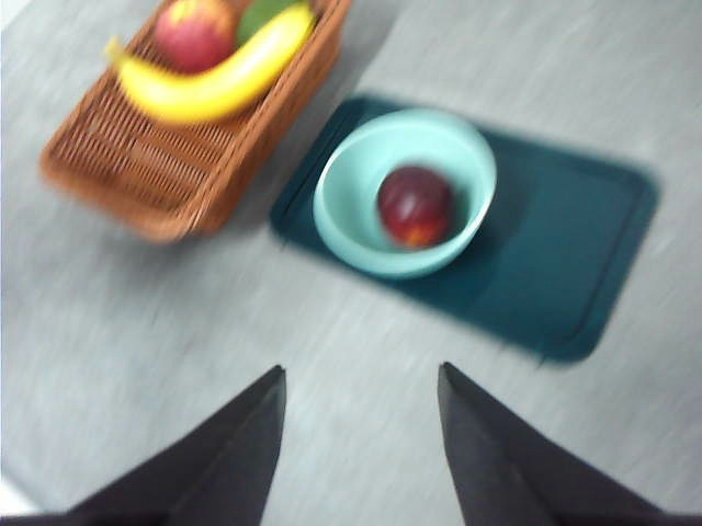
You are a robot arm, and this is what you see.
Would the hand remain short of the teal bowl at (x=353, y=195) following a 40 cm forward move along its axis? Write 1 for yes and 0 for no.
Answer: 0
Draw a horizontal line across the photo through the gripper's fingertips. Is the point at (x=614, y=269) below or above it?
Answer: above
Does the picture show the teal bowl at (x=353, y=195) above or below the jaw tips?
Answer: above
